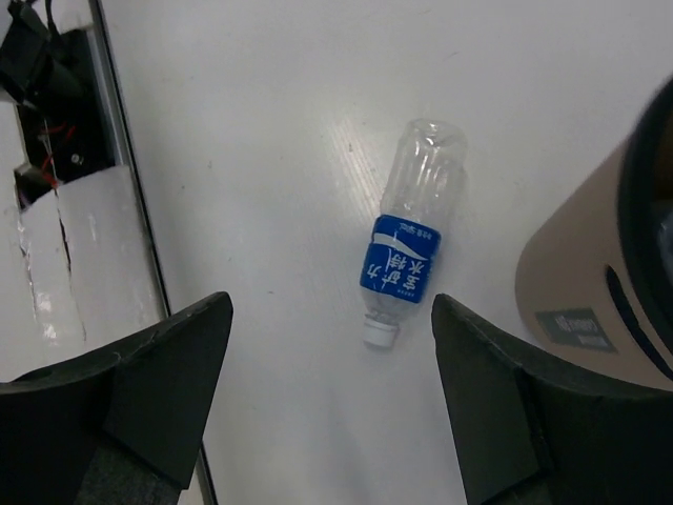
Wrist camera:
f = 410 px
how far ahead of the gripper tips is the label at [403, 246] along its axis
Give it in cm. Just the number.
15.2

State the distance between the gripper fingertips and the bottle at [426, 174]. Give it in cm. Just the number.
30.3

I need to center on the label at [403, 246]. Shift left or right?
right

